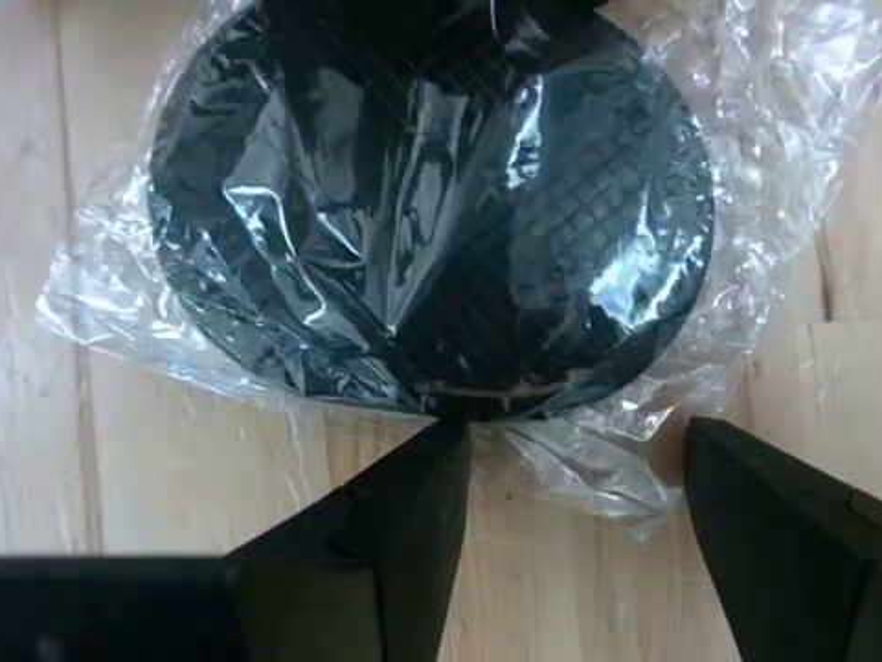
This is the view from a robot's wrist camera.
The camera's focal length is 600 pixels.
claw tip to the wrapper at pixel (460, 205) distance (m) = 0.046
